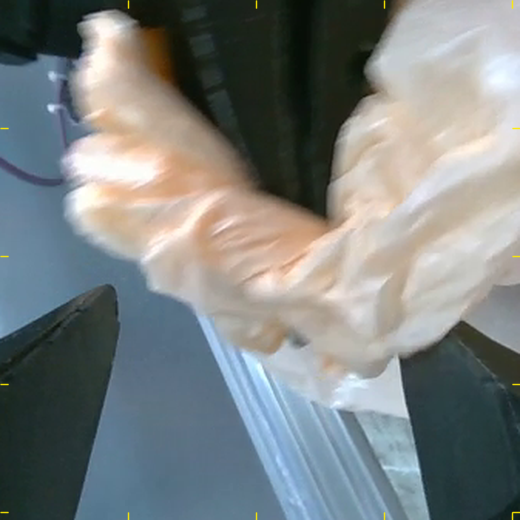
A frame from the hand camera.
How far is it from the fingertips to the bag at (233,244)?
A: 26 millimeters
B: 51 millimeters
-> A: 26 millimeters
